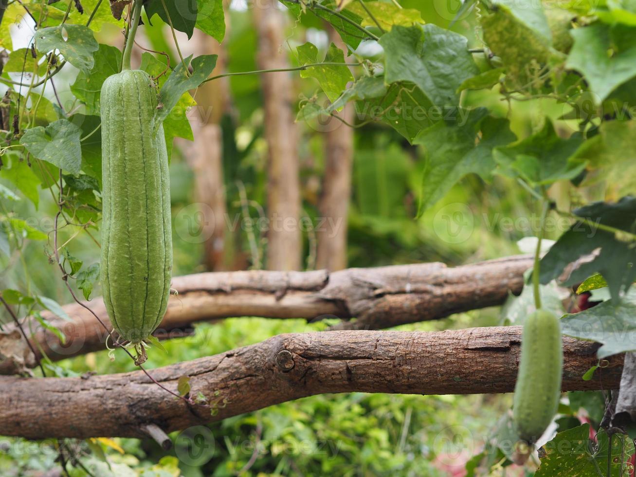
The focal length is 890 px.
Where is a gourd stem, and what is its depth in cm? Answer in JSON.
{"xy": [538, 255], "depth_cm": 99.4}
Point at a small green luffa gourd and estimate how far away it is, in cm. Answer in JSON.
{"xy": [134, 206], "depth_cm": 113.1}
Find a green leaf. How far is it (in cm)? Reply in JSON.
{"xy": [459, 151], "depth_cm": 104.2}
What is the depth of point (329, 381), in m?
1.236
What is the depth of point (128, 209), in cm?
113.2
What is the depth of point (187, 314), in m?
1.677
